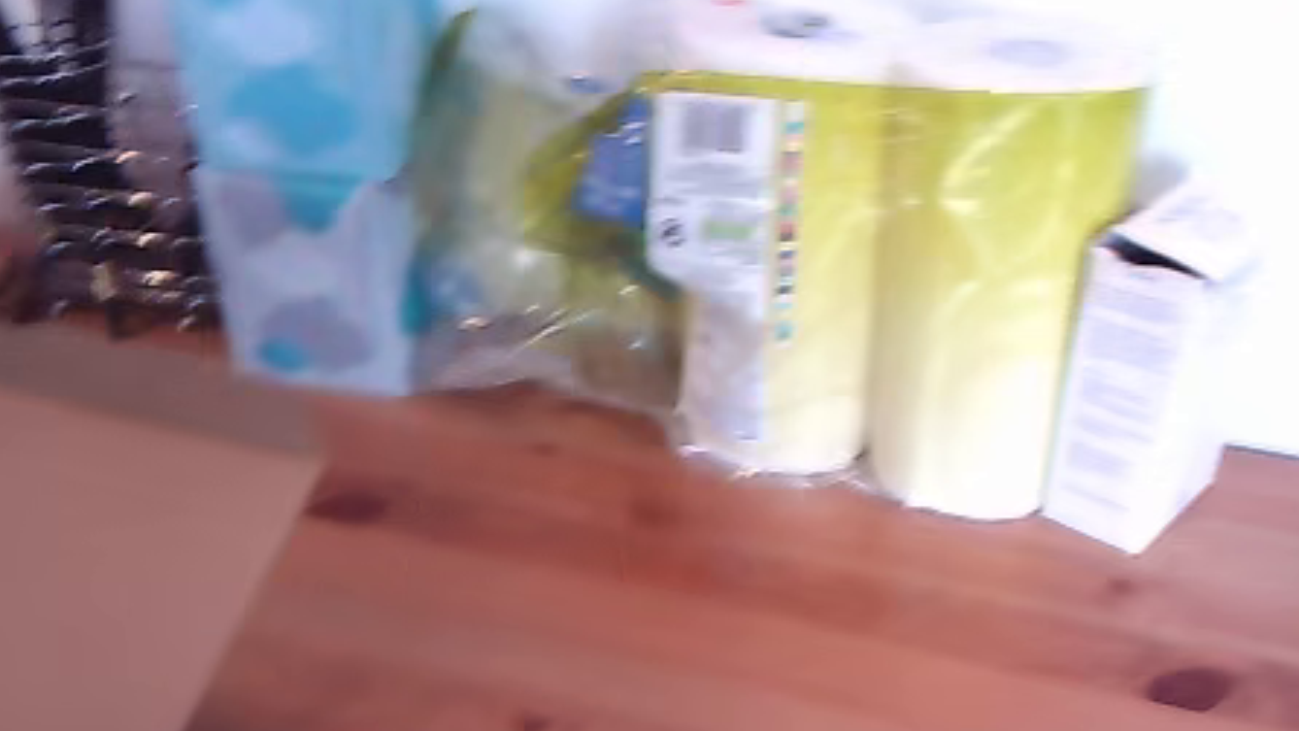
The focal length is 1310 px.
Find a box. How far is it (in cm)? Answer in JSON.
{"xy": [1137, 449], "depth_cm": 62.1}
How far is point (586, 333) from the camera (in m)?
0.715
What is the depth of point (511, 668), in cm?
55.6
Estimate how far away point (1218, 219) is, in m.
0.600
